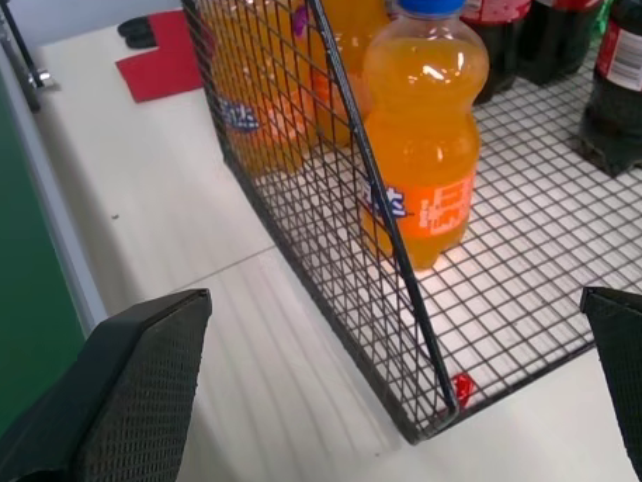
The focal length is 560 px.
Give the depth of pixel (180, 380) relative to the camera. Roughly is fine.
9 centimeters
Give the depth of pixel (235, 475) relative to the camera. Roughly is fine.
24 centimeters
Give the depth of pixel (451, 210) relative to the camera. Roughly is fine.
28 centimeters
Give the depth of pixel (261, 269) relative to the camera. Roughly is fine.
33 centimeters
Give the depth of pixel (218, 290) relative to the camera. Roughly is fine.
32 centimeters
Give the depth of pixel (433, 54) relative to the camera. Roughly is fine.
23 centimeters
